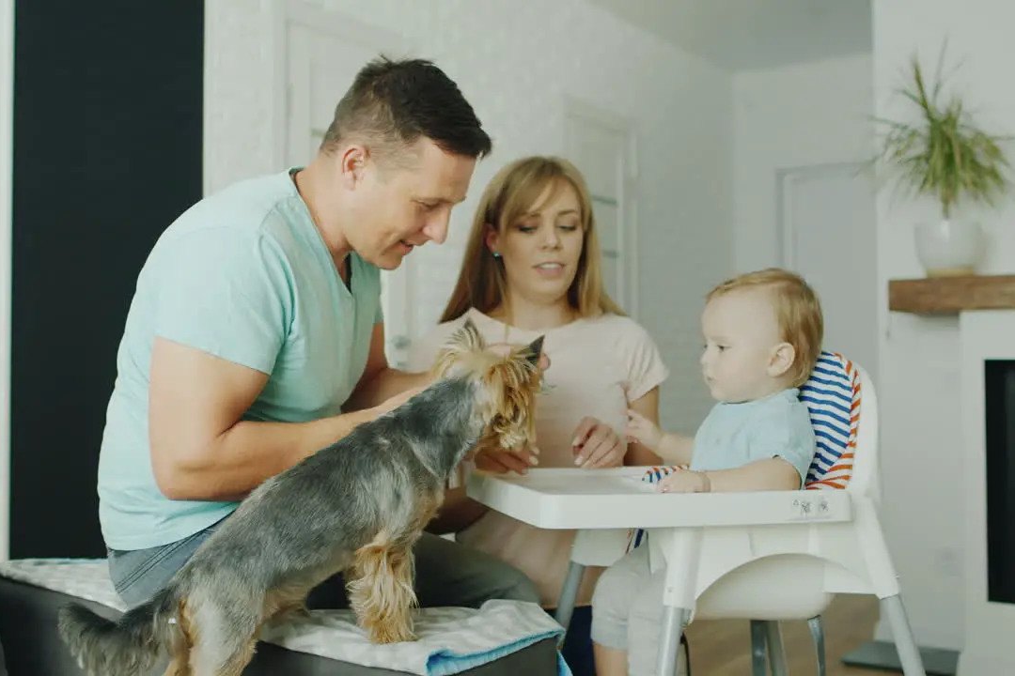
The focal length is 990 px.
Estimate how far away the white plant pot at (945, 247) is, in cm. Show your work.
Edge pixels: (915, 247), (985, 247)
Real size ≈ 25.4 cm
Size in the image = 985 - 915 = 70 px
Depth = focal length * real size / size in the image = 990 * 25.4 / 70 = 359.2 cm
